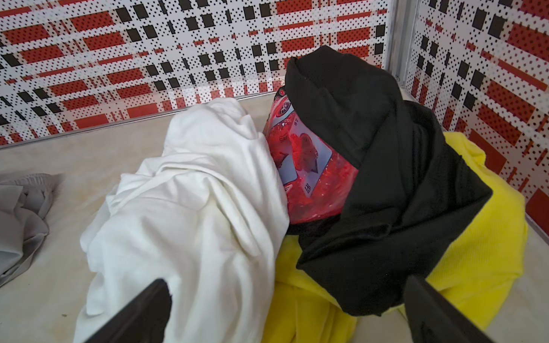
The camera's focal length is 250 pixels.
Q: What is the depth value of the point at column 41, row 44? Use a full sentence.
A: Measured from the camera, the point at column 41, row 44 is 46.9cm away.
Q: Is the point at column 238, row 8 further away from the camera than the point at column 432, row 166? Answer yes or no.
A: Yes
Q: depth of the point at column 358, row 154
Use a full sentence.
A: Along the camera's viewing axis, the point at column 358, row 154 is 19.7cm out.
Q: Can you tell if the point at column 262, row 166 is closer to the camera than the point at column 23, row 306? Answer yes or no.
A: Yes
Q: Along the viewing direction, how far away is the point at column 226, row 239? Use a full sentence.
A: The distance from the camera to the point at column 226, row 239 is 19.0cm.
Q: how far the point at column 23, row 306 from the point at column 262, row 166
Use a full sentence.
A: Between the point at column 23, row 306 and the point at column 262, row 166, the distance is 30.4cm.
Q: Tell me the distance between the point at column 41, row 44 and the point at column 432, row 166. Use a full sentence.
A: The distance separating the point at column 41, row 44 and the point at column 432, row 166 is roughly 64.6cm.
